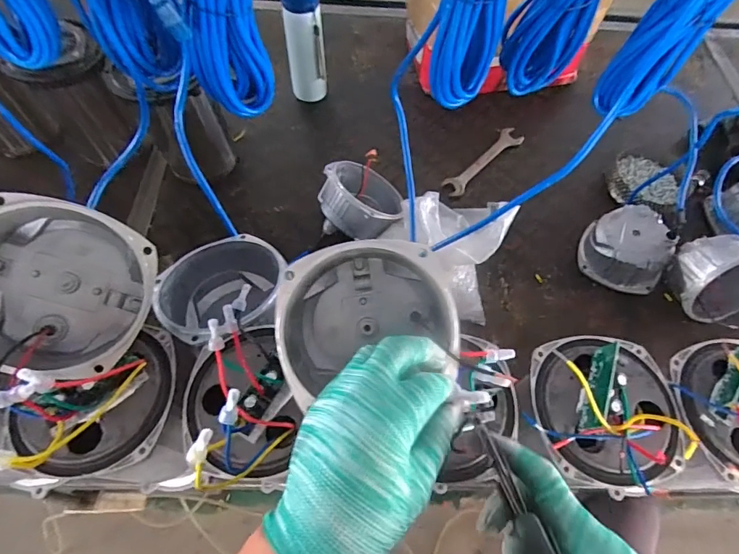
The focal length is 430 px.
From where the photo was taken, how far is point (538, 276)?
0.71 meters

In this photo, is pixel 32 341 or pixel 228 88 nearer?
pixel 32 341

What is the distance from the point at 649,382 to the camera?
393mm

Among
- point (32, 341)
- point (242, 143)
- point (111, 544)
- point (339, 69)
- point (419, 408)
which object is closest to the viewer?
point (419, 408)

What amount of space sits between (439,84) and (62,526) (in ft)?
4.54

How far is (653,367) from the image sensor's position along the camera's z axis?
0.40 meters

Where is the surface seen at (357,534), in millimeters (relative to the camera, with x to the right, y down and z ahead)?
(-6, 142, 237)

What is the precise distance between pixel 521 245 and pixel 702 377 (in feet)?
1.23

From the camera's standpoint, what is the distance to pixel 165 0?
35.9 cm

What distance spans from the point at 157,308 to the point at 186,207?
0.34 m

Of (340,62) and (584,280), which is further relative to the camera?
(340,62)

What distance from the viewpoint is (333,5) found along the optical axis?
100.7cm

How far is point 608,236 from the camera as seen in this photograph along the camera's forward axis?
0.67 m

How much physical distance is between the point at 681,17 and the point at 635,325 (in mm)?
447

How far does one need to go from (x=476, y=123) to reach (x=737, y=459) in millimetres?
742

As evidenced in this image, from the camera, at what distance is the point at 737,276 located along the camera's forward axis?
662 mm

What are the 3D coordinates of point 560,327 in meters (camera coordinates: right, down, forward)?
(0.308, 0.081, 0.675)

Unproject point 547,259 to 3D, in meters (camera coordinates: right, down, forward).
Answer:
(0.309, -0.031, 0.731)

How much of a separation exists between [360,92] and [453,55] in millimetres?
560

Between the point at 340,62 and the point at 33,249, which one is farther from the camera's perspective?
the point at 340,62

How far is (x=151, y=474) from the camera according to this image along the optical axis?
0.43m

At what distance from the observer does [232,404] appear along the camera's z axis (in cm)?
29.0

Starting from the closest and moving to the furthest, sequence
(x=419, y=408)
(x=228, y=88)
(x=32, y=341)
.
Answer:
(x=419, y=408), (x=32, y=341), (x=228, y=88)
